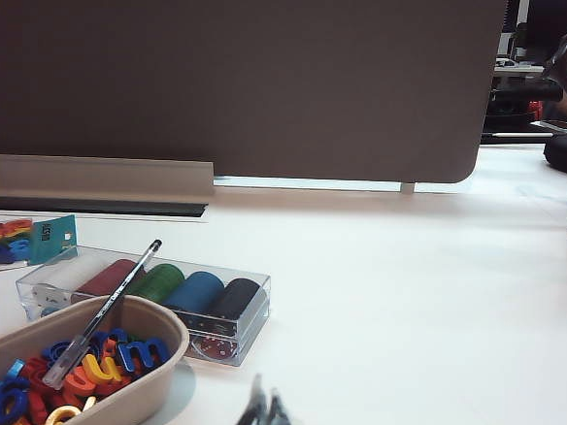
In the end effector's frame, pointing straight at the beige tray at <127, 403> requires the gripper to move down.
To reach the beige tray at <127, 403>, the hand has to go left.
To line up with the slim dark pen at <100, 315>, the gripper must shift left.
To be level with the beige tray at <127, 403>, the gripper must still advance 109mm.
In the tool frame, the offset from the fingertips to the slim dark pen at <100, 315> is 147mm left, 141mm down and 179mm forward.
